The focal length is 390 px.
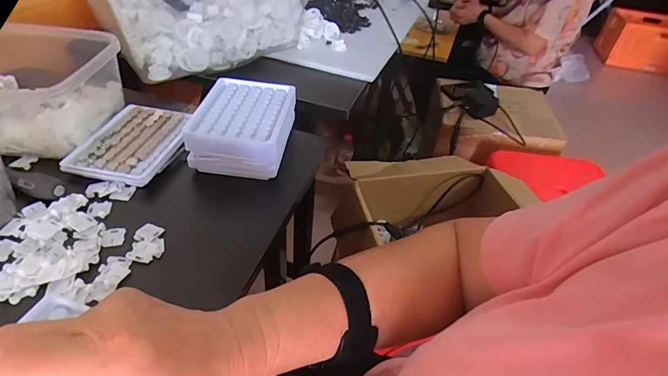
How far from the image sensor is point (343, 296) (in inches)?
11.15

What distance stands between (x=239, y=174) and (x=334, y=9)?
53.9cm

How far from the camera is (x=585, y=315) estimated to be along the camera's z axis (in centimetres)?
19.0

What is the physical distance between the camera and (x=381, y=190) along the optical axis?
29.17 inches

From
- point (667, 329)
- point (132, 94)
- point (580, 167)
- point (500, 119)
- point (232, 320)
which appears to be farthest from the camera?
point (500, 119)

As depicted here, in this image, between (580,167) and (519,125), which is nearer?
(580,167)

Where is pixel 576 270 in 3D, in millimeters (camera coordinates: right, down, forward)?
(137, 46, 220)

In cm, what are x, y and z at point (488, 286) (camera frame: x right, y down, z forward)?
(11.8, 7.6, 29.8)

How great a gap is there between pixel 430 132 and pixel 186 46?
1095 millimetres

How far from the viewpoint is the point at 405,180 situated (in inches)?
28.81

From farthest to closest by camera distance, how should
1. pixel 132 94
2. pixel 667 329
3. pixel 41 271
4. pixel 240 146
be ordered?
pixel 132 94 > pixel 240 146 > pixel 41 271 > pixel 667 329

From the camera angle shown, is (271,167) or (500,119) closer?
(271,167)

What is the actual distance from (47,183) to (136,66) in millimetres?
243

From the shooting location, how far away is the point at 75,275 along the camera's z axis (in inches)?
12.60

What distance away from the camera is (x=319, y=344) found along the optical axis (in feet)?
0.849

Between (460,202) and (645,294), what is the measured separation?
0.647 metres

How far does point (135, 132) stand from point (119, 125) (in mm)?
24

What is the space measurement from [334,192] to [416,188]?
806 millimetres

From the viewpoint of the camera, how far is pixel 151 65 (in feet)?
1.818

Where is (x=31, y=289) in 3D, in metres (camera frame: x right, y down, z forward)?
(-0.240, 0.081, 0.309)

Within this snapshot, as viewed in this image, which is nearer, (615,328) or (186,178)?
(615,328)

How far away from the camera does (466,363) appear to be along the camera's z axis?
0.714ft

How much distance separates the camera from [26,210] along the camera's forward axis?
36.9 centimetres
